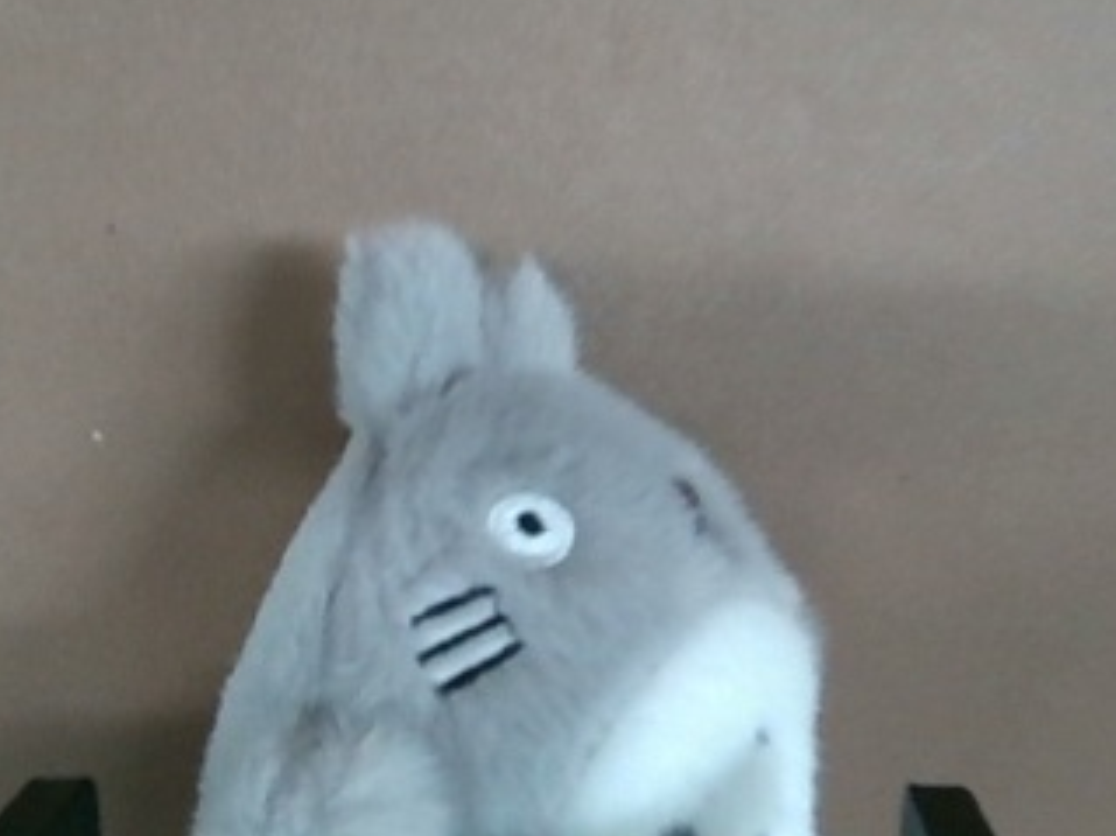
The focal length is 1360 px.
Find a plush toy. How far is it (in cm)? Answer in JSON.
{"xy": [509, 816], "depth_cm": 13.7}
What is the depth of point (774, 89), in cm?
21.8
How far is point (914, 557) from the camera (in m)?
0.237
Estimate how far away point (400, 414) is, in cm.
16.4
